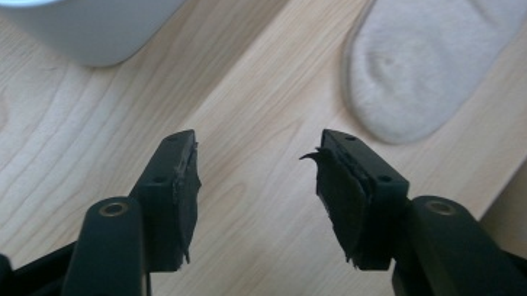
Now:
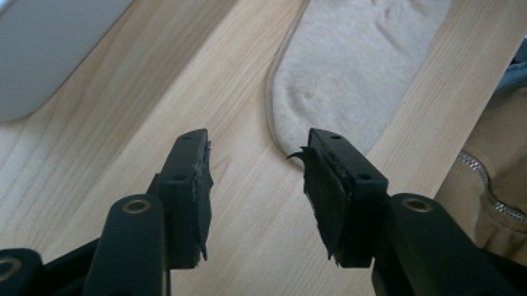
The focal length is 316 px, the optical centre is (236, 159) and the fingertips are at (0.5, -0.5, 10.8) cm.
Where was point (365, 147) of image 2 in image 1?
[441, 119]
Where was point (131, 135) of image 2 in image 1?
[210, 90]
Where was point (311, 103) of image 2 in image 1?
[390, 70]
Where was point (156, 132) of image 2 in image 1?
[233, 89]
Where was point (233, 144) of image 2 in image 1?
[306, 106]
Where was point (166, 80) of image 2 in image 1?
[246, 39]
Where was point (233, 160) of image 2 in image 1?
[305, 122]
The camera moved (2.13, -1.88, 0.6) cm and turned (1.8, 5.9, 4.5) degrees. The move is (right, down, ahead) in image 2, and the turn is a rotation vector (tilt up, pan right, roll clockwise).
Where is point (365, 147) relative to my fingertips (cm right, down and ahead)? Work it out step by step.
In image 1: (441, 119)
Lens distortion: small
Corrected for the turn = (441, 119) rotated by (-1.8, -5.9, -4.5) degrees = (394, 117)
Disparity in y = 117 − 147 = -30 px
Pixels from centre = 117 − 159 = -42 px
Depth = (focal length × move down − pixels from centre × move ahead) / disparity = (316 × (-1.88) − (-42) × 0.6) / (-30) = (-594.08 − (-25.2)) / (-30) = -568.88 / (-30) = 19.0 cm
Right of the camera = (x − centre x) × depth / focal length = (365 − 236) × 19.0 / 316 = 7.8 cm
Down from the camera = (y − centre y) × depth / focal length = (147 − 159) × 19.0 / 316 = -0.7 cm
From the fingertips = (right, down, depth) − fingertips = (7.8, -0.7, 19.0) − (0.5, -0.5, 10.8) = (7.3, -0.2, 8.2) cm
Between the fingers? no
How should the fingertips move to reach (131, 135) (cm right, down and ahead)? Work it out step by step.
In image 1: (210, 90)
Lens distortion: small
Corrected for the turn = (210, 90) rotated by (-1.8, -5.9, -4.5) degrees = (172, 103)
Disparity in x = 172 − 131 = 41 px
Pixels from centre = 172 − 236 = -64 px
Depth = (focal length × move right − pixels from centre × move ahead) / disparity = (316 × 2.13 − (-64) × 0.6) / 41 = (673.08 − (-38.4)) / 41 = 711.48 / 41 = 17.4 cm
Right of the camera = (x − centre x) × depth / focal length = (131 − 236) × 17.4 / 316 = -5.8 cm
Down from the camera = (y − centre y) × depth / focal length = (135 − 159) × 17.4 / 316 = -1.3 cm
From the fingertips = (right, down, depth) − fingertips = (-5.8, -1.3, 17.4) − (0.5, -0.5, 10.8) = (-6.3, -0.8, 6.6) cm
Between the fingers? no
